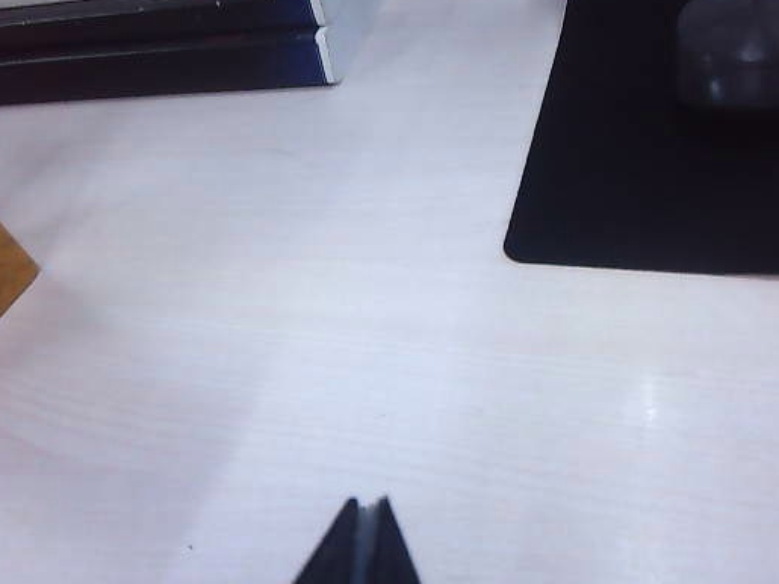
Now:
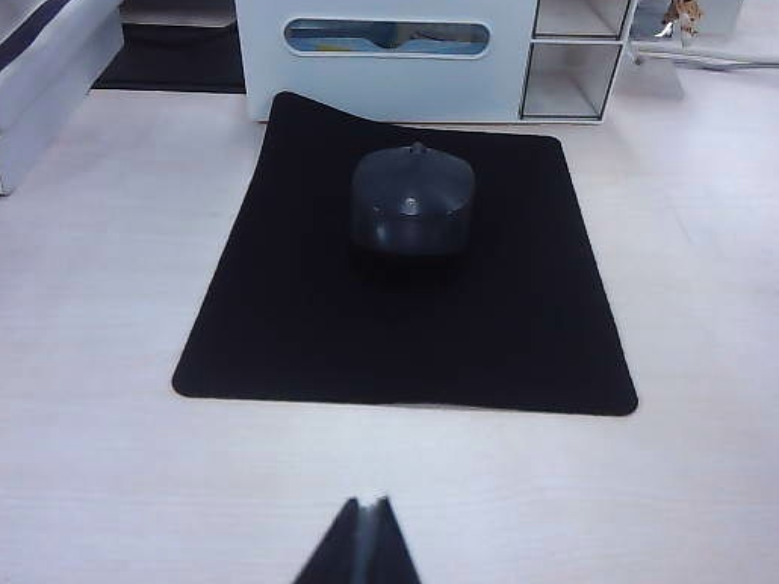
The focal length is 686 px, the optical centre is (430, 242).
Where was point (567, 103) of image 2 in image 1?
out of view
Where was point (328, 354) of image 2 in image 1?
[661, 222]
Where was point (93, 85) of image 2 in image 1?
out of view
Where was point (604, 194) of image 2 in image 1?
out of view
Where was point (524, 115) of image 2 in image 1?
out of view
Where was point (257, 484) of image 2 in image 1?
[599, 348]
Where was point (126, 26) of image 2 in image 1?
out of view
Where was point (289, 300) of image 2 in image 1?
[611, 167]
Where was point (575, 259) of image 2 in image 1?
out of view
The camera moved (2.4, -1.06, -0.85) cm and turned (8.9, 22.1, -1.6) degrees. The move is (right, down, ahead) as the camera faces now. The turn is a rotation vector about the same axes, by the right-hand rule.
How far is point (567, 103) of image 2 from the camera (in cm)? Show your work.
In image 1: out of view, so can't triangulate
Estimated depth ≈ 44.8 cm
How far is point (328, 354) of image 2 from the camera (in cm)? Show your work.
In image 1: (661, 222)
Lens distortion: small
Without the rotation = (661, 222) rotated by (-8.9, -22.1, 1.6) degrees = (387, 331)
Disparity in x = 387 − 328 = 59 px
Pixels from centre = 387 − 430 = -43 px
Depth = (focal length × move right − pixels from centre × move ahead) / disparity = (686 × 2.4 − (-43) × (-0.85)) / 59 = (1646.4 − 36.55) / 59 = 1609.85 / 59 = 27.3 cm
